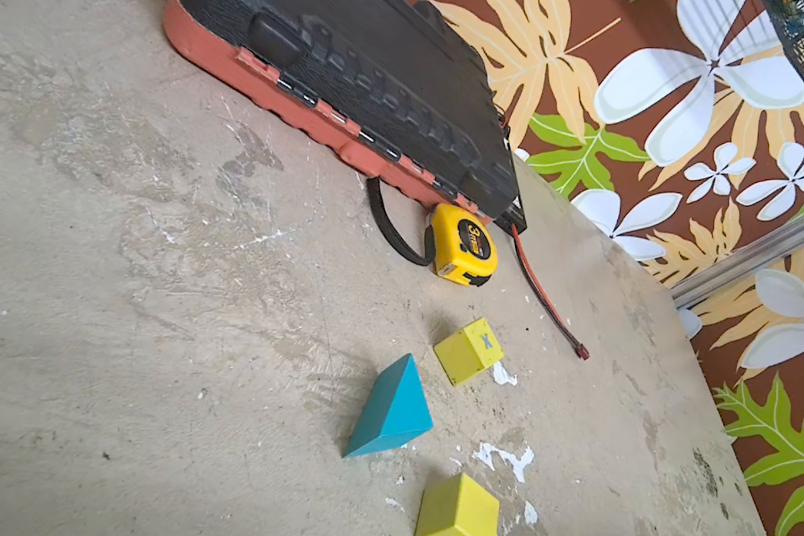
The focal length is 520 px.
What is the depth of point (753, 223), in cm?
83.8
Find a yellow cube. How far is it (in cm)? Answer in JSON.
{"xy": [456, 533], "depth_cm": 25.3}
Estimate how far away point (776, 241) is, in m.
0.857
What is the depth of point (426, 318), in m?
0.357
